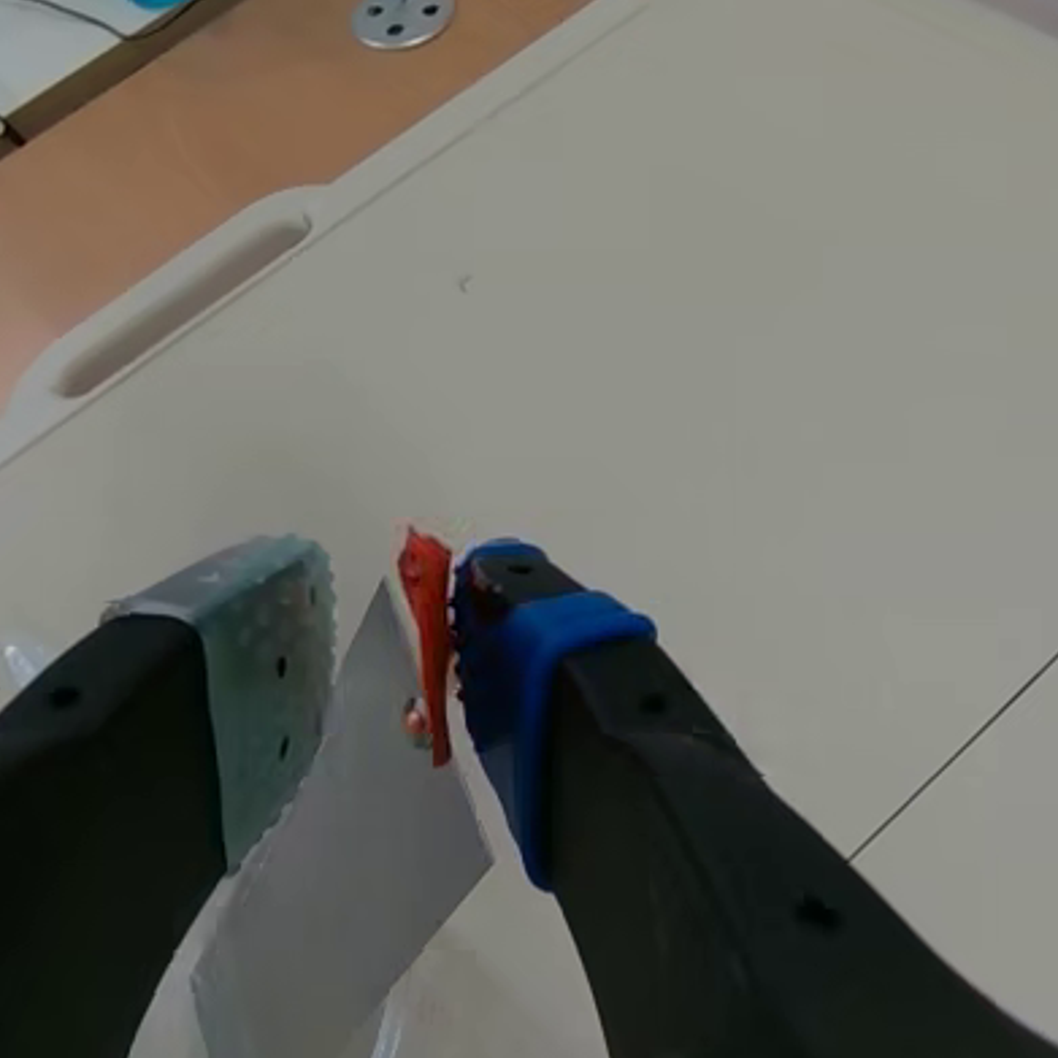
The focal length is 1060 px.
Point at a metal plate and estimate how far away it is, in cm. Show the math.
Position in the image: (388, 20)
Endpoints: (355, 13), (453, 13)
Span in the image = 453 − 355 = 98 px
Real span ≈ 7.4 cm
Depth = focal length × real span / span in the image = 1060 × 7.4 / 98 = 80.0 cm
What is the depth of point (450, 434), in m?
0.32
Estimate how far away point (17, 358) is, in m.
0.67
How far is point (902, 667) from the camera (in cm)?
26.0
